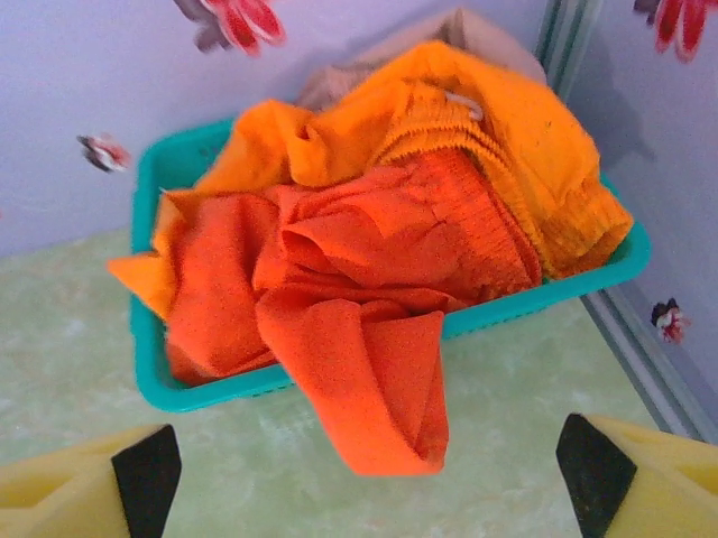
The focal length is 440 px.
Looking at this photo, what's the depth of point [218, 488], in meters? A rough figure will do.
0.33
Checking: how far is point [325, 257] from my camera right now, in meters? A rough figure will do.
0.28
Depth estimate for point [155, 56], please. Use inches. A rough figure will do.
14
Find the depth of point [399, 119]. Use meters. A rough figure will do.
0.33
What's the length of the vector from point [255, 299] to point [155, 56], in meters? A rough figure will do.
0.22
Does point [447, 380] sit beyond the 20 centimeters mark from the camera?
yes
